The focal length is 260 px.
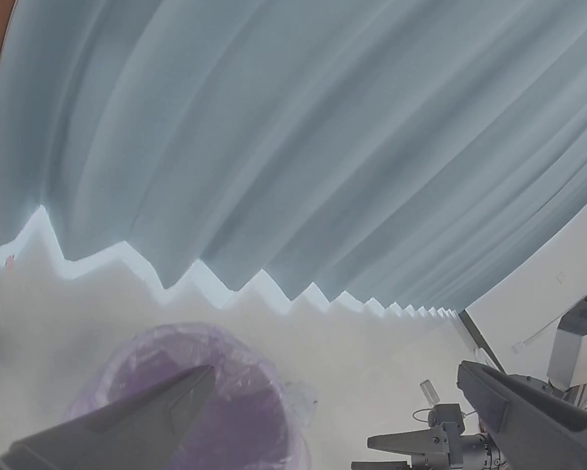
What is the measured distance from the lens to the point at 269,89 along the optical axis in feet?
1.154

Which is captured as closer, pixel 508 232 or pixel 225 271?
pixel 225 271

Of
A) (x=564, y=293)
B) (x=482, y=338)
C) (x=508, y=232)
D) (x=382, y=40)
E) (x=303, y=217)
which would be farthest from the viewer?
(x=482, y=338)

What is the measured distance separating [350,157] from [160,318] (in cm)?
51.1

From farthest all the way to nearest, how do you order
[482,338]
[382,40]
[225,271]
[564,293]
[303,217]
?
1. [482,338]
2. [564,293]
3. [225,271]
4. [303,217]
5. [382,40]

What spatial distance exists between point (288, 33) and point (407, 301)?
1.312m

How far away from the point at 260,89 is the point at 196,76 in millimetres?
104

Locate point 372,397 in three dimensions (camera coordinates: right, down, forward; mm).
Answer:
(242, 525, 734)

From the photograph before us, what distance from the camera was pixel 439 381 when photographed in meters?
1.045

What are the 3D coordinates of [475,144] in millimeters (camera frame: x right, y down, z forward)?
(491, -253, 593)

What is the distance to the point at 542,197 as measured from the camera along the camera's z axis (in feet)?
2.968

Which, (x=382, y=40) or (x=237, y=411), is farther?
(x=382, y=40)

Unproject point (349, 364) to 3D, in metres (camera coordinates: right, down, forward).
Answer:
(0.176, 0.424, 0.790)

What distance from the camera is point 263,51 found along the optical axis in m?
0.336

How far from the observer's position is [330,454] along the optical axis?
1.678ft

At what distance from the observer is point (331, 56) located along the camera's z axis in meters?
0.310

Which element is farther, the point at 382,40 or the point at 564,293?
the point at 564,293

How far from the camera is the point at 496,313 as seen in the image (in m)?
1.742

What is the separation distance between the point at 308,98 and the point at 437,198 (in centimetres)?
53.3

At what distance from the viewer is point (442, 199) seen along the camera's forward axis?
0.686 meters

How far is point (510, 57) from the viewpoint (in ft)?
1.286

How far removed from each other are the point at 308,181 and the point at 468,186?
1.659 feet

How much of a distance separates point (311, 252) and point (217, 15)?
0.569 m
